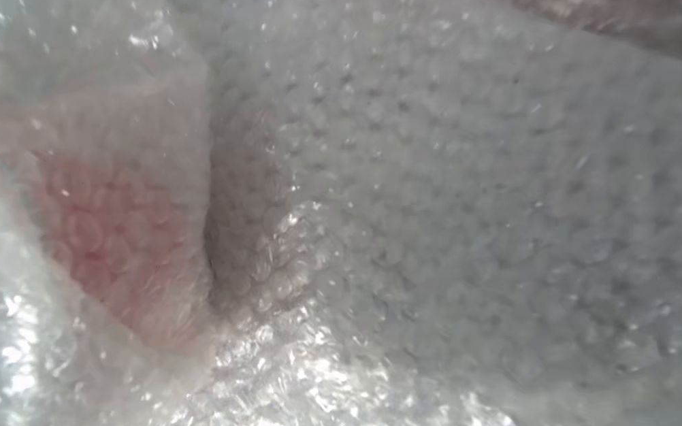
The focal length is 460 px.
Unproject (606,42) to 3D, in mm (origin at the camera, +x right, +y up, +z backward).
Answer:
(76, 49, -167)

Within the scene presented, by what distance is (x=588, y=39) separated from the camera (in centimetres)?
16.8

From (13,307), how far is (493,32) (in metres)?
0.163

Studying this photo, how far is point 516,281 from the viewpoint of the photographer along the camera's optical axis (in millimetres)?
169

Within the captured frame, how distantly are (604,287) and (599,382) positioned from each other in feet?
0.088

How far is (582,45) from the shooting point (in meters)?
0.168

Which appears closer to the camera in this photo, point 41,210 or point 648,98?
point 41,210

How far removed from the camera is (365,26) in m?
0.174

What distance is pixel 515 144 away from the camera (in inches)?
6.67

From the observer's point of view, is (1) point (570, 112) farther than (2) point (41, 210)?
Yes

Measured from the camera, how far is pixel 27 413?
0.084 m

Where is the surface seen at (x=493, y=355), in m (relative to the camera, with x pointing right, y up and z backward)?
(0.045, -0.043, -0.169)

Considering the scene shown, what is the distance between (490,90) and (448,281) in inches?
2.37

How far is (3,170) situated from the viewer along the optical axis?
0.275ft

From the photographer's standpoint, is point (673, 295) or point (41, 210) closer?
point (41, 210)

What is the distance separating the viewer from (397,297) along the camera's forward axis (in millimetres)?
173

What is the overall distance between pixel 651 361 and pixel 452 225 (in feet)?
0.206

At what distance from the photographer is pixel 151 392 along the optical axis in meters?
0.108

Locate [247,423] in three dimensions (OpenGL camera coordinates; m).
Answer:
(-0.037, -0.076, -0.177)

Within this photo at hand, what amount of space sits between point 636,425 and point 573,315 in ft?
0.106

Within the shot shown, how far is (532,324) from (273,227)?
0.288 ft
